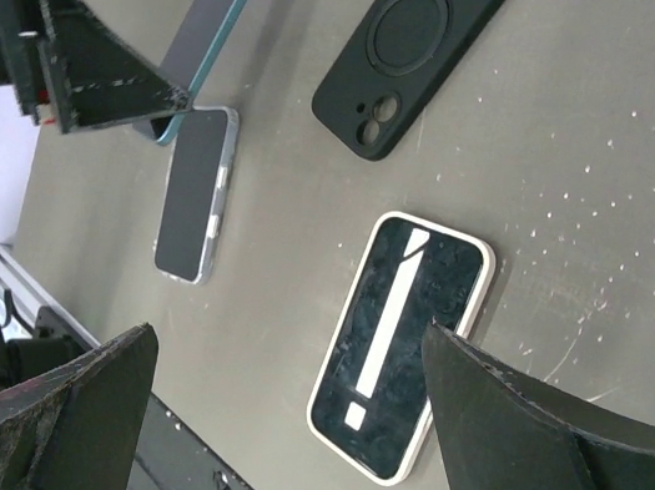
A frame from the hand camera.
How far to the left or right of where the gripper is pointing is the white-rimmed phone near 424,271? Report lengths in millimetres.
73 to the right
